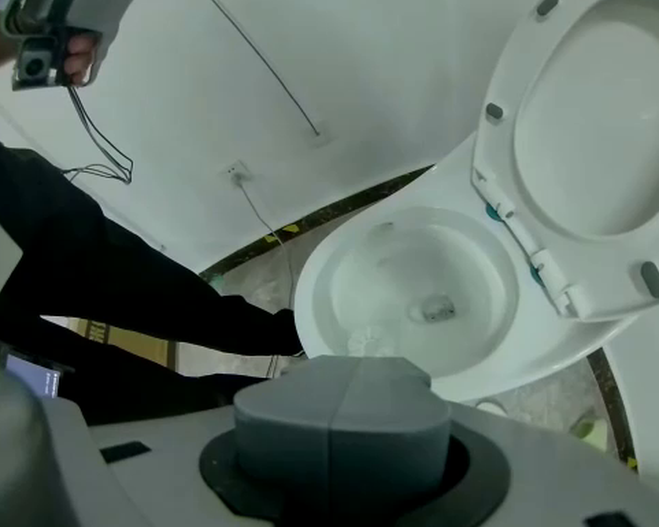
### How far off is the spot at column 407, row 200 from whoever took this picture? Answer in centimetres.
~39.6 cm

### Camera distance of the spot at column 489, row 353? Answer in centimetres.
~21.8 cm

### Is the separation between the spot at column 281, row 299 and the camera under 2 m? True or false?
True

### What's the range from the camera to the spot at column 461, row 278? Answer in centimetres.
~40.6 cm

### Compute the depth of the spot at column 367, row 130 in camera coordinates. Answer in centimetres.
~72.3 cm

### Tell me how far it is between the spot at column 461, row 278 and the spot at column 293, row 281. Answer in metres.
~0.673 m

